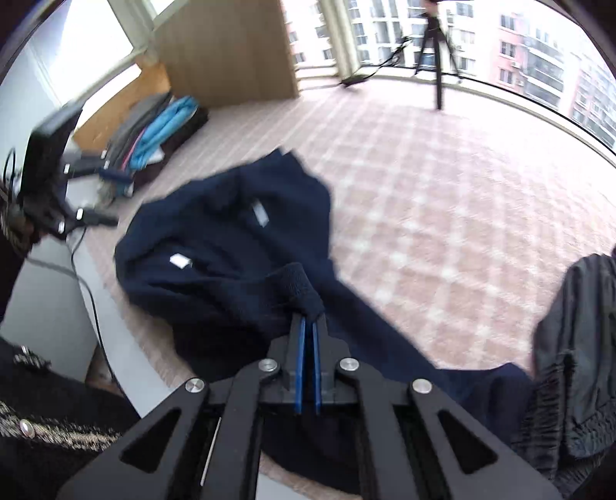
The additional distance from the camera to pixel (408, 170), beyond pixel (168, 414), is 11 in.
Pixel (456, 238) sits 10 in from the camera.
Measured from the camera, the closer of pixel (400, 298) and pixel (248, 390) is pixel (248, 390).
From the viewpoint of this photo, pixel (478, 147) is 12 in away.
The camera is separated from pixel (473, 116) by 14 in.
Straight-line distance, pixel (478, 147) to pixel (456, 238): 8 in.
